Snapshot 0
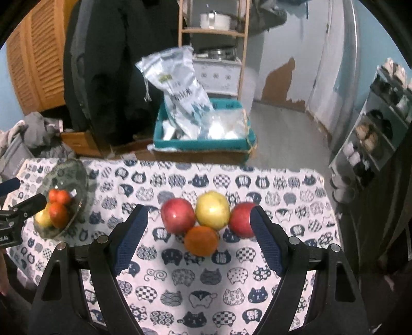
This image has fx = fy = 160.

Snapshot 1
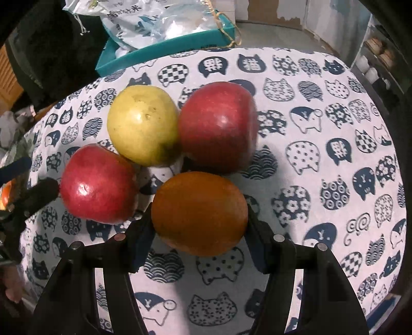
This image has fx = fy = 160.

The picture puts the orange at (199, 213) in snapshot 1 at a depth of 0.078 meters.
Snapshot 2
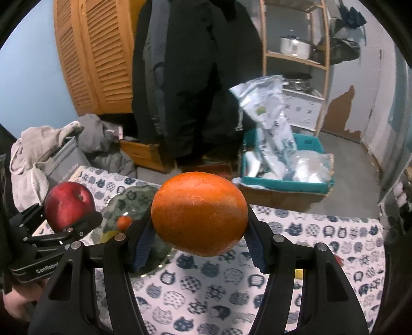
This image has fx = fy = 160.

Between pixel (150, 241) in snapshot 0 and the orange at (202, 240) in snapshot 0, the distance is 0.115 meters.
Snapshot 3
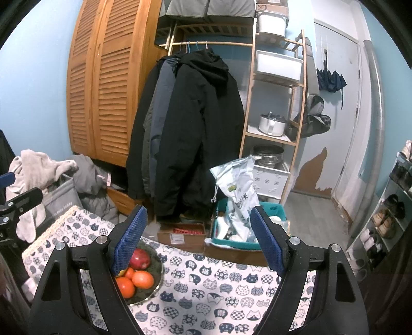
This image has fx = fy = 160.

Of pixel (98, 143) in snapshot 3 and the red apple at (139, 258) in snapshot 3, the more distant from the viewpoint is pixel (98, 143) in snapshot 3.
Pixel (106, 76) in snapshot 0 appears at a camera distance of 0.427 meters.
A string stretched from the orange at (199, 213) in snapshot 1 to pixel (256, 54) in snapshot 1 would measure 0.212 meters.
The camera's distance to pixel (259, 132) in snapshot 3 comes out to 0.793 meters.
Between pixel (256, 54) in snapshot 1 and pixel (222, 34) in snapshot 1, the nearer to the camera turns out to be pixel (256, 54) in snapshot 1.
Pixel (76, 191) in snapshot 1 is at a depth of 0.089 meters.
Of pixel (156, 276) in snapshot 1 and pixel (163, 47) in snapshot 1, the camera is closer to pixel (156, 276) in snapshot 1.
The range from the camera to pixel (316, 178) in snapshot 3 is 1.438 meters.
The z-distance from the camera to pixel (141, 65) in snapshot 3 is 0.606 meters.
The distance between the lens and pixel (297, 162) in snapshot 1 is 0.137 meters.
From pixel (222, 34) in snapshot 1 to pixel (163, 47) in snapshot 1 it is 0.136 meters.
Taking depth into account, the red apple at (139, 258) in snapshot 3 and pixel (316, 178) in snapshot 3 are 1.832 meters apart.
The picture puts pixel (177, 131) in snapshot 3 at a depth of 0.605 meters.
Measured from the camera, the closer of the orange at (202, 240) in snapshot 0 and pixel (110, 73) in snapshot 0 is the orange at (202, 240) in snapshot 0.
